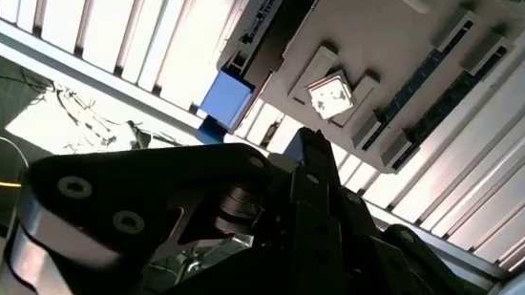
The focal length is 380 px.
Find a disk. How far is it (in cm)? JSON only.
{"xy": [331, 95], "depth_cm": 34.3}
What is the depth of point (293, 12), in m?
0.183
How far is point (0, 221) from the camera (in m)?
1.571
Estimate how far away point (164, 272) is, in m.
1.733
